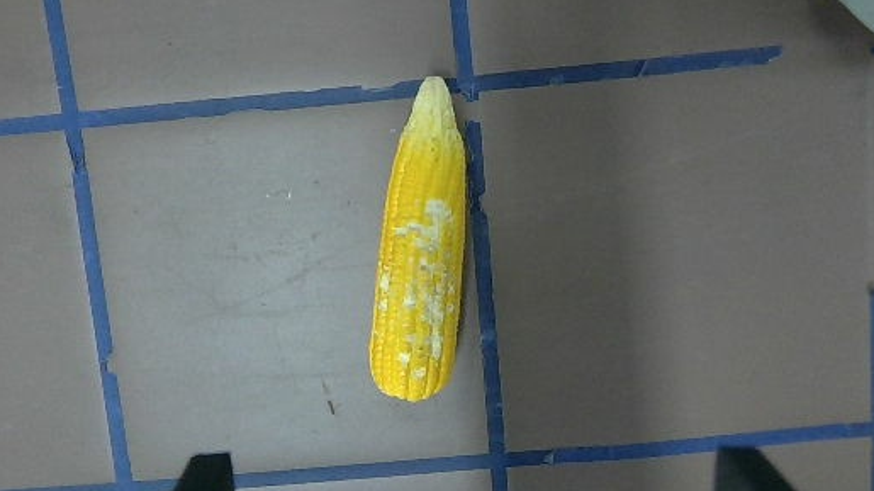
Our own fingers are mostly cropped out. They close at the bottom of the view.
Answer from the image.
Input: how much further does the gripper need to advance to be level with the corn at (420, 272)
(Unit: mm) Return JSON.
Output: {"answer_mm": 280}
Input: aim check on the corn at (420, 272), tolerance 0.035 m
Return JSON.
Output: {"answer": true}
